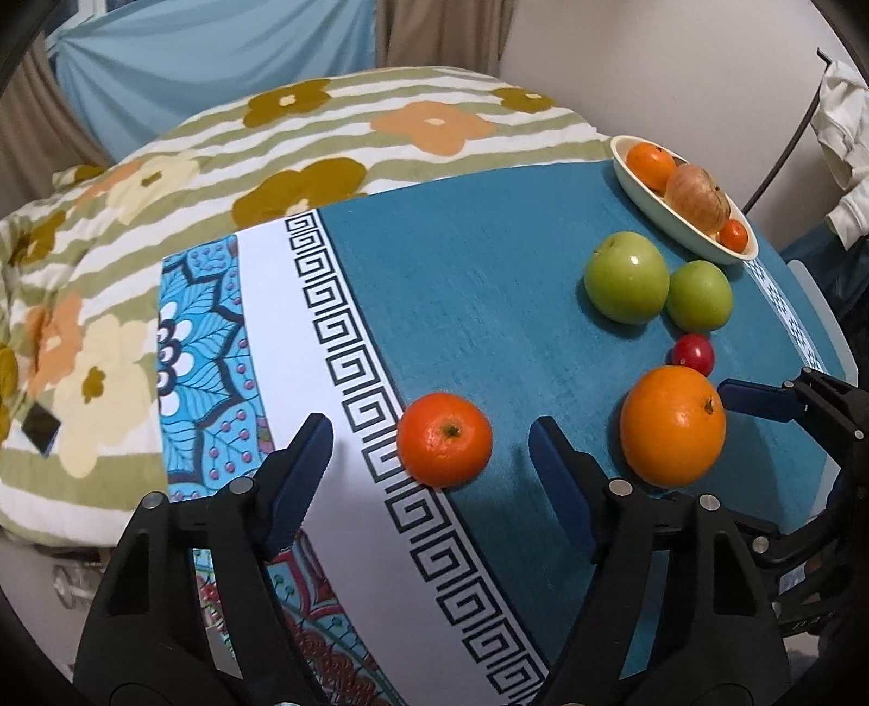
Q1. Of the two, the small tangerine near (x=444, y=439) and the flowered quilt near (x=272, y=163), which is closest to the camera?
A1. the small tangerine

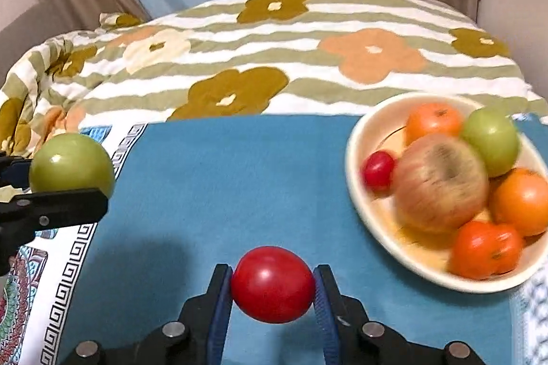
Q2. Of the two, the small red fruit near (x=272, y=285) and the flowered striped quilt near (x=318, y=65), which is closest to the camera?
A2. the small red fruit

